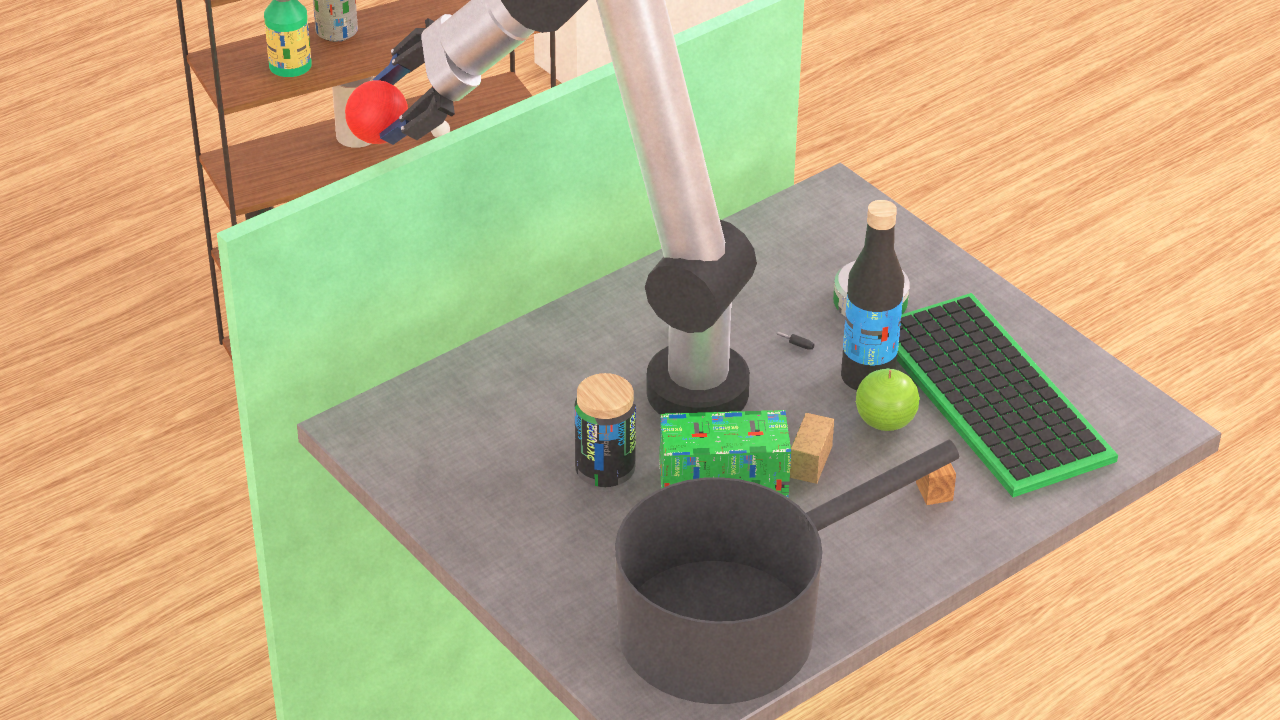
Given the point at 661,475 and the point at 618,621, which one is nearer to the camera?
the point at 618,621

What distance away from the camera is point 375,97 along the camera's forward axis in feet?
9.204

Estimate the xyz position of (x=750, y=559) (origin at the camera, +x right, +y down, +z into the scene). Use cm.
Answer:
(11.2, 20.2, 264.9)

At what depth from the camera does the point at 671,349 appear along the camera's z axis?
280.0 centimetres

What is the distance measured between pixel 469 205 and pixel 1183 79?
7.796ft

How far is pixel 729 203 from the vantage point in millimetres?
3250

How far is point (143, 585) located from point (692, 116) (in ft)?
5.297

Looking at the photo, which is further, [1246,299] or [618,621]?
[1246,299]

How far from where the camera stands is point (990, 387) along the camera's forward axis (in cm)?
284.8

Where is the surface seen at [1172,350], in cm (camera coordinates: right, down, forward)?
(88.7, -1.6, 435.2)

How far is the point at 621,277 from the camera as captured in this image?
9.893ft

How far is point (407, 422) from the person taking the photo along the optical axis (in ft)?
9.261

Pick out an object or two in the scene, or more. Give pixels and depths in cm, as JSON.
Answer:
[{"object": "plug", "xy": [798, 341], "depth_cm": 291.7}, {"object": "jar", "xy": [605, 430], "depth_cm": 268.7}]

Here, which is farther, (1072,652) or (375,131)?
(1072,652)

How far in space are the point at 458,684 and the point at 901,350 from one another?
34.00 inches

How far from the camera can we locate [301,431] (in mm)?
2819

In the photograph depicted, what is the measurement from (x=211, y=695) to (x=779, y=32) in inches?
52.26

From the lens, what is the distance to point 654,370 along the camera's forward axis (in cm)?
283.8
